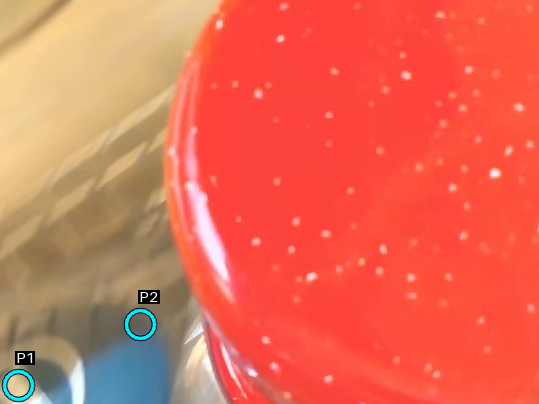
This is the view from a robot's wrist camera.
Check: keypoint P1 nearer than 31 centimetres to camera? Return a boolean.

False

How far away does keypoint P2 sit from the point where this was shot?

44.1 centimetres

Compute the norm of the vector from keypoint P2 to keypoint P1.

8.0 centimetres

